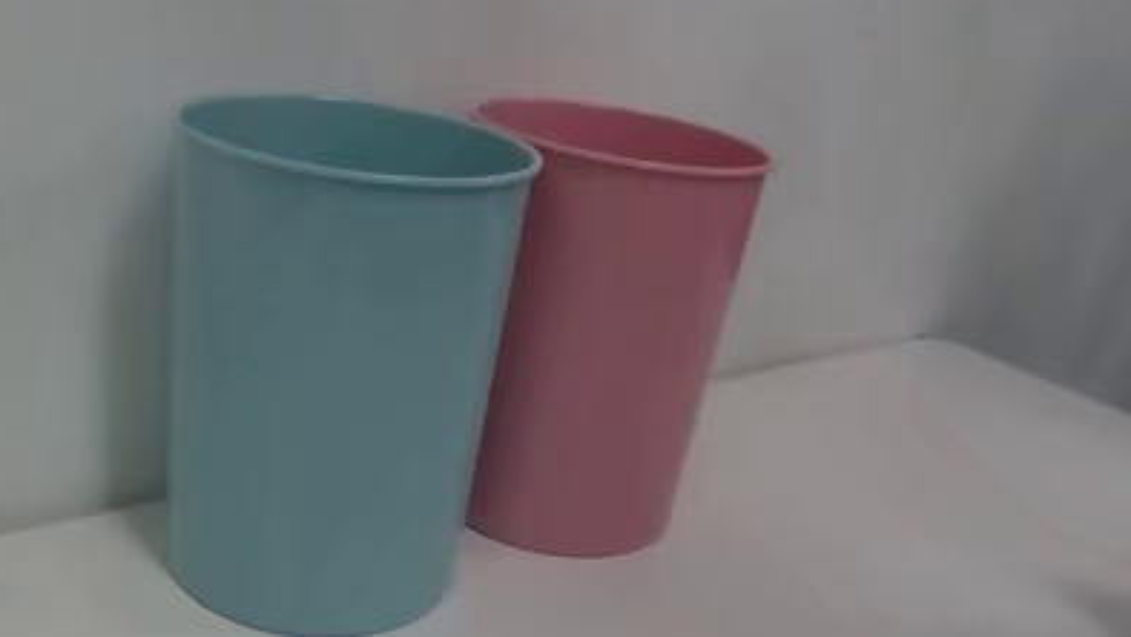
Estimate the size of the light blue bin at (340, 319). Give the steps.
Physical size ≈ 26.7 cm
Edge pixels: (309, 635), (362, 104)
Apparent size = sqrt((362 - 309)^2 + (635 - 104)^2) = 534 px
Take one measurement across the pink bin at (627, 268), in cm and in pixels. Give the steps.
Physical size ≈ 25.9 cm
Edge pixels: (613, 553), (623, 111)
Apparent size = sqrt((623 - 613)^2 + (553 - 111)^2) = 442 px
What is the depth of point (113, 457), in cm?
58.9
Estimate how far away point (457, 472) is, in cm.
52.4
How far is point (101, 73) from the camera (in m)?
0.51
